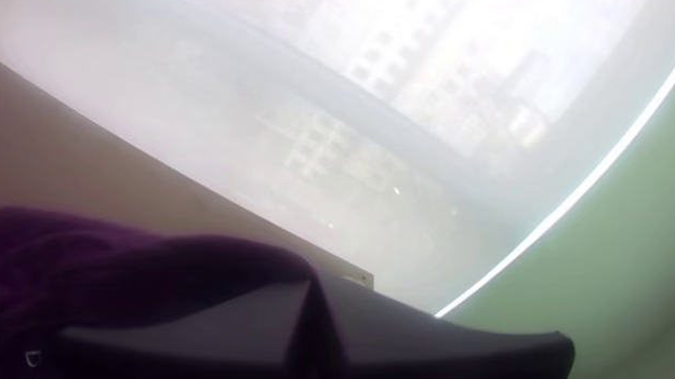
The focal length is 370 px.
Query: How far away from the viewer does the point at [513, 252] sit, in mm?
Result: 788 mm
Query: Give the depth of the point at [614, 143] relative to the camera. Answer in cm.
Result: 62.0 cm
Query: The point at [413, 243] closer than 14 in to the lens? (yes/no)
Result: No
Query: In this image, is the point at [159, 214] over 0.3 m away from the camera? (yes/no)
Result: Yes
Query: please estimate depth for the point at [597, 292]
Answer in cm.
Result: 80.1 cm
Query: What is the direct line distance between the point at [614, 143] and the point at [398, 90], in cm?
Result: 48.7 cm
